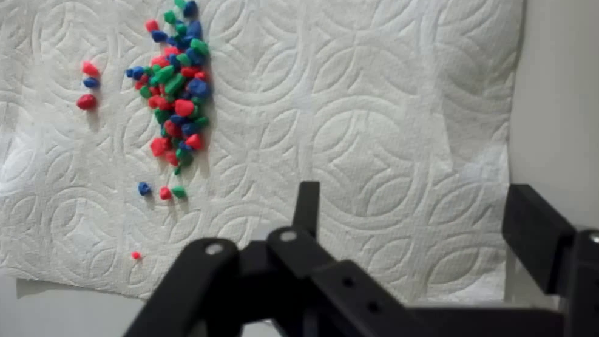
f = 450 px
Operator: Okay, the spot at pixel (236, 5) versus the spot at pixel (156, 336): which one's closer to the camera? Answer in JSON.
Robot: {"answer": "spot at pixel (156, 336)"}
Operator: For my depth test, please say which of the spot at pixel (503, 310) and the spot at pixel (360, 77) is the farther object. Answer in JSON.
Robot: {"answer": "spot at pixel (360, 77)"}
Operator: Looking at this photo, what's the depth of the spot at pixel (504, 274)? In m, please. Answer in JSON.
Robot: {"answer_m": 0.171}
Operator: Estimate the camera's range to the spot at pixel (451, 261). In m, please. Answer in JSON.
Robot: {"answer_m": 0.179}
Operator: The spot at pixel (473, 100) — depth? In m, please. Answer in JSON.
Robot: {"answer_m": 0.166}
